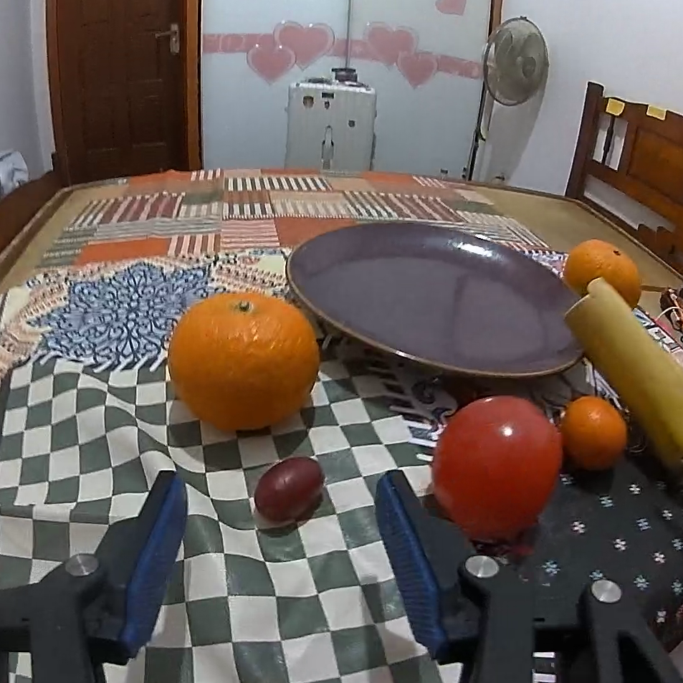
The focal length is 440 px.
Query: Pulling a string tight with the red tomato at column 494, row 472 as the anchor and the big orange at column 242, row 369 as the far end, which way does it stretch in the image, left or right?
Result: left
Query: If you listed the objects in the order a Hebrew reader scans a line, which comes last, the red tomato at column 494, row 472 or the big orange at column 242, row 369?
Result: the big orange
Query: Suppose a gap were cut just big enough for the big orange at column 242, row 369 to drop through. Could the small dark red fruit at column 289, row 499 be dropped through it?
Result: yes
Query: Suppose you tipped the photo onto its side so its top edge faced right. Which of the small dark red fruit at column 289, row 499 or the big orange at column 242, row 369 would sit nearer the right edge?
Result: the big orange
